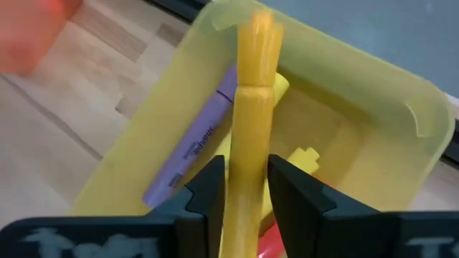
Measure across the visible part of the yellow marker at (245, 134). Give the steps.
Actual size ≈ 1.6 cm
Opposite edges: (232, 133), (269, 136)
Size in pixels = √((269 - 232)² + (136 - 133)²) = 37 px
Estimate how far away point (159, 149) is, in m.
0.18
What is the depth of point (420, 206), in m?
0.14
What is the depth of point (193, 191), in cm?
7.0
